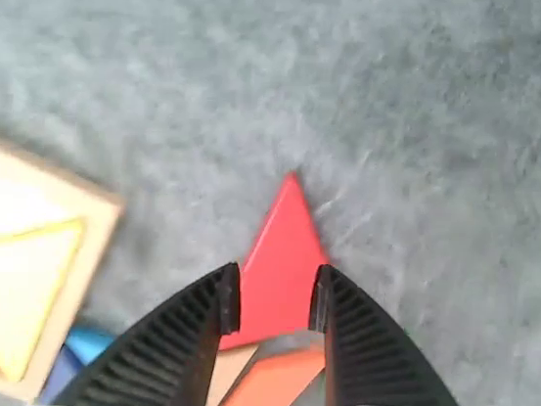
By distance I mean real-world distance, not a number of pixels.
Q: Compute the norm of the vector from pixel (316, 63) to pixel (253, 45).
A: Around 23 mm
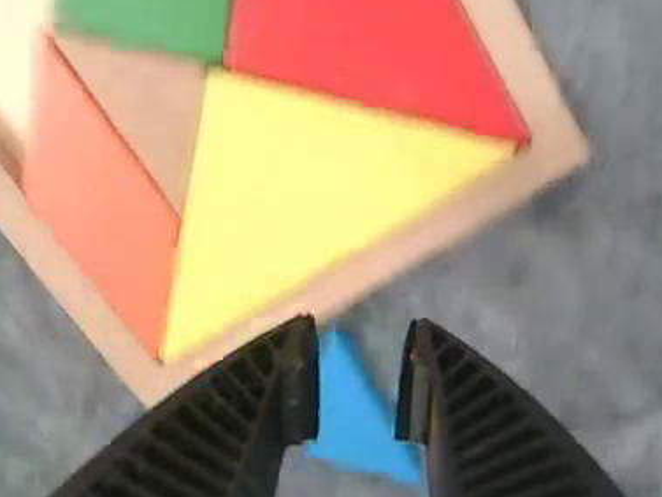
Q: Compute the norm of the vector from pixel (134, 118) to pixel (271, 290).
A: Around 49 mm
